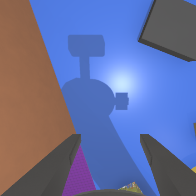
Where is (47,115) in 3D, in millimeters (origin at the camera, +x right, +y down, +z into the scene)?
(-238, 83, 577)

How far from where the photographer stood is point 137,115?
241 mm

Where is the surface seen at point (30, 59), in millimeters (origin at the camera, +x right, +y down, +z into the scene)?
(-307, -178, 563)

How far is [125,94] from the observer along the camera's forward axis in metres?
0.234

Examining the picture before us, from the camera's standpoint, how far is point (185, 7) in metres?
0.167

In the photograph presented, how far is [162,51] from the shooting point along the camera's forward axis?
0.682 feet

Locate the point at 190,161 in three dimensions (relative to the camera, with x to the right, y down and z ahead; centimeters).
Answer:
(22.4, 15.4, 25.3)

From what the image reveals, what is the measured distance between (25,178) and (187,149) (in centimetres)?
31.6

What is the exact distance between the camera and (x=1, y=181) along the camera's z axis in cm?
32.2

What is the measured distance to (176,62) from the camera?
0.686 feet

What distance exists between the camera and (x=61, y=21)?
217mm

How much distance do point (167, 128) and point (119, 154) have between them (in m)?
0.126

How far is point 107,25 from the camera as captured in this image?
209mm

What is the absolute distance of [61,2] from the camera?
0.689ft

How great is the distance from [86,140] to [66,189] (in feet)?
5.423
